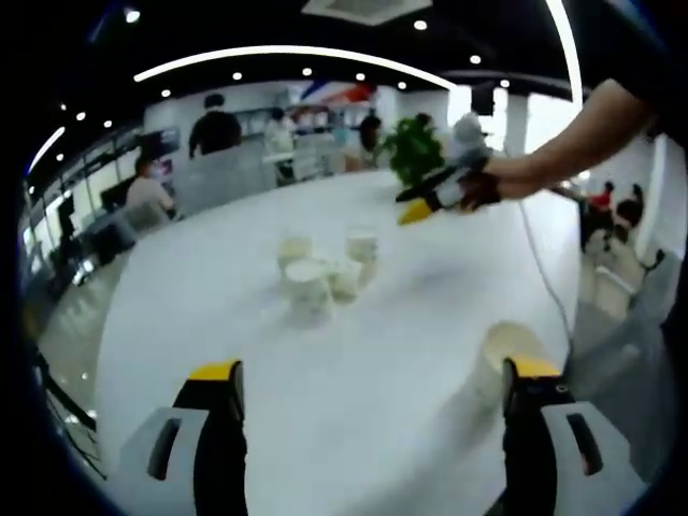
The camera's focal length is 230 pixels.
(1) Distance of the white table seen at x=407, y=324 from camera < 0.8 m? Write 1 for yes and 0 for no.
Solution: 1
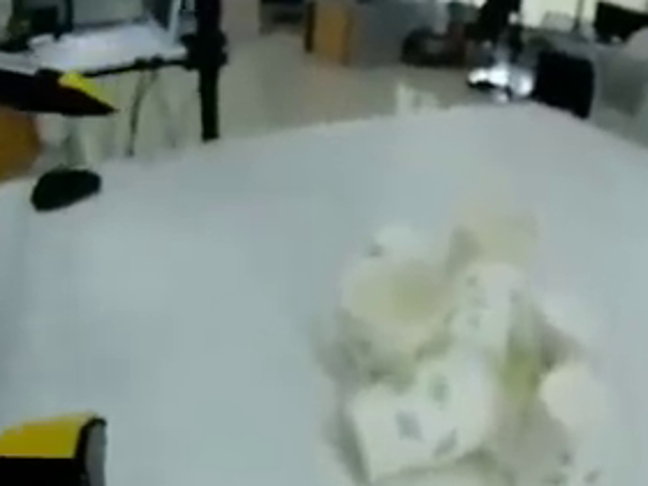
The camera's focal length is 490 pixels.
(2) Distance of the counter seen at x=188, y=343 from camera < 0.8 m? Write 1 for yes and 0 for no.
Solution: 1
